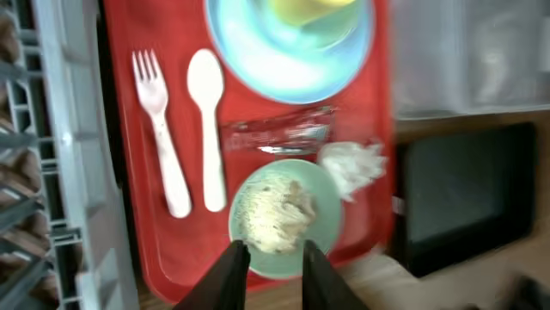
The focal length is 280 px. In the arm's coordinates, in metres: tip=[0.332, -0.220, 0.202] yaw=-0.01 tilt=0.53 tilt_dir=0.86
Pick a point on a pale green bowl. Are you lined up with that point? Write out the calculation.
Pale green bowl: at (276, 266)
Going straight down, the gripper lands at: (202, 177)
Offset right in the image ≈ 0.070 m
Offset up in the image ≈ -0.090 m
Image right, in the arm's axes = (cos(yaw), sin(yaw)) = (cos(-0.01), sin(-0.01)) = (1.000, -0.010)
Image up, in the arm's axes = (-sin(yaw), cos(yaw)) = (0.010, 1.000)
Move = offset right · image right + offset up · image up = 0.070 · (1.000, -0.010) + (-0.090) · (0.010, 1.000) = (0.069, -0.091) m
Goal = tip + move = (0.332, -0.220) + (0.069, -0.091) = (0.401, -0.311) m
Length of the move = √(0.069² + (-0.091)²) = 0.114 m
Lined up (within 0.02 m)? 0.114 ≥ 0.02, so no
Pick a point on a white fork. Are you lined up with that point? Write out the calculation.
White fork: at (148, 73)
Going straight down, the gripper lands at: (202, 177)
Offset right in the image ≈ -0.050 m
Offset up in the image ≈ 0.100 m
Image right, in the arm's axes = (cos(yaw), sin(yaw)) = (cos(-0.01), sin(-0.01)) = (1.000, -0.010)
Image up, in the arm's axes = (-sin(yaw), cos(yaw)) = (0.010, 1.000)
Move = offset right · image right + offset up · image up = -0.050 · (1.000, -0.010) + 0.100 · (0.010, 1.000) = (-0.049, 0.101) m
Goal = tip + move = (0.332, -0.220) + (-0.049, 0.101) = (0.283, -0.119) m
Length of the move = √((-0.049)² + 0.101²) = 0.112 m
Lined up (within 0.02 m)? 0.112 ≥ 0.02, so no
